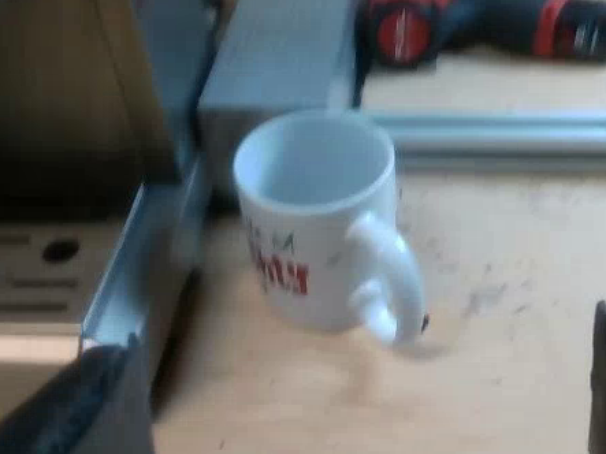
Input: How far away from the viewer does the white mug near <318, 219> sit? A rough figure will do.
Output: 386 mm
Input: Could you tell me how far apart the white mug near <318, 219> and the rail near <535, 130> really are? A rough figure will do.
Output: 196 mm
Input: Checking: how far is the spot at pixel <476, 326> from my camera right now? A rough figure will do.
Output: 439 mm
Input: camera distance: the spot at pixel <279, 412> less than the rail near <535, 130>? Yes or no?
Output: Yes
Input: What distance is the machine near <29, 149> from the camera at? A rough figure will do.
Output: 473 mm
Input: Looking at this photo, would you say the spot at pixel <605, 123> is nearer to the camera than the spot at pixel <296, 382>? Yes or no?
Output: No
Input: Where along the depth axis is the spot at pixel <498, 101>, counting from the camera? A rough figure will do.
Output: 587 mm
